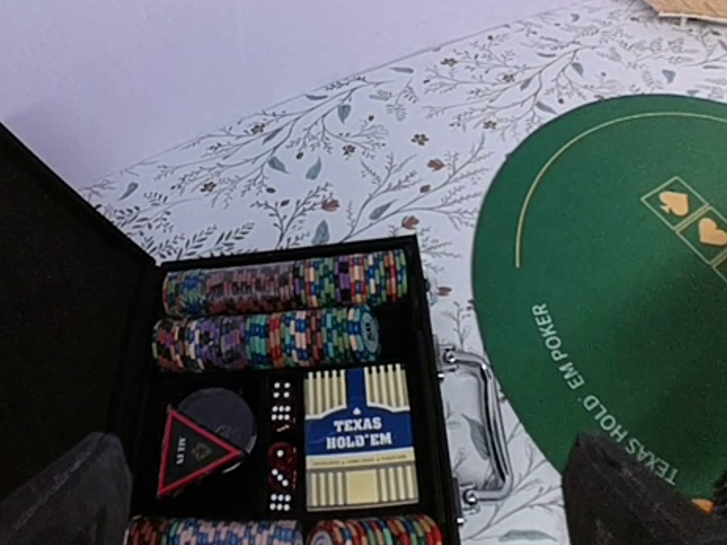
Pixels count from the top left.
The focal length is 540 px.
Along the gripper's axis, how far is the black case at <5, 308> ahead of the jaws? Approximately 15.6 cm.
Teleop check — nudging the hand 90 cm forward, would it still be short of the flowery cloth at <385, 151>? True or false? False.
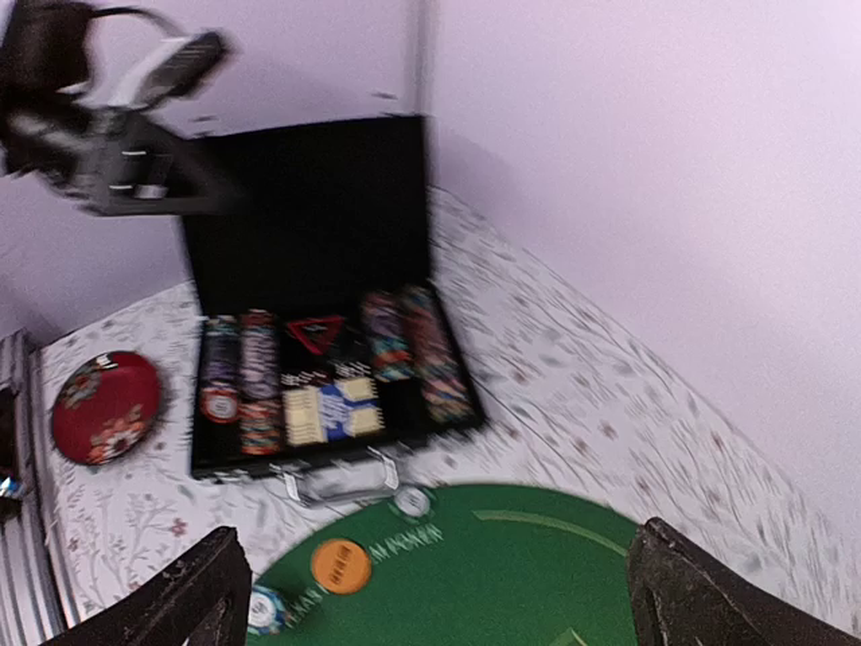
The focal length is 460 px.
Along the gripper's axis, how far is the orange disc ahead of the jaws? Approximately 17.1 cm.
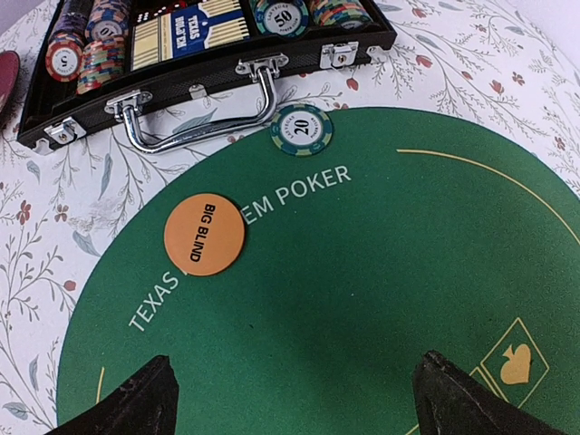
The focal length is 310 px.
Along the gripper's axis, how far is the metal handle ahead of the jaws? Approximately 13.2 cm.
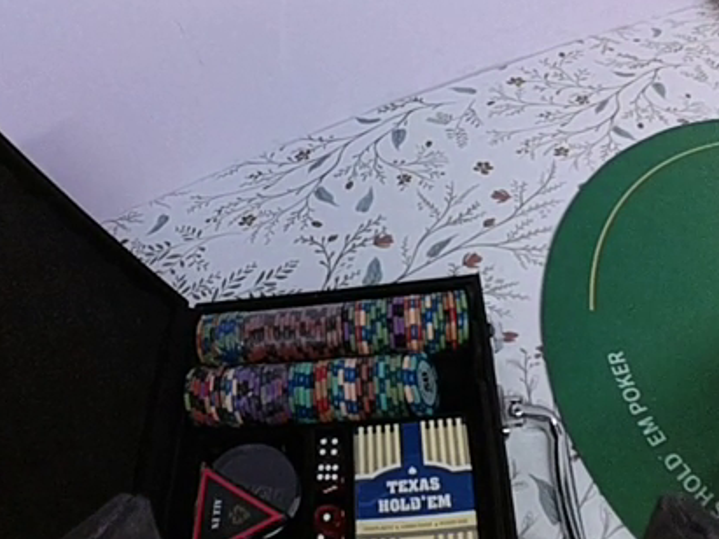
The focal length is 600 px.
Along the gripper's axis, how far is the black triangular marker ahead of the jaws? Approximately 14.5 cm.
